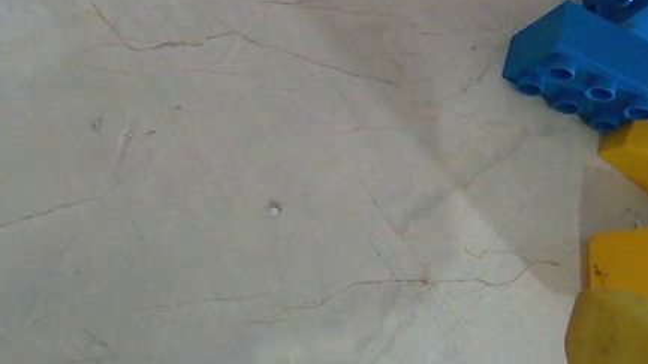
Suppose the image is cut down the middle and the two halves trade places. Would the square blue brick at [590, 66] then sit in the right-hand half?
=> no
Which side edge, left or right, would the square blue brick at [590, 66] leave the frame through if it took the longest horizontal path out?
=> left
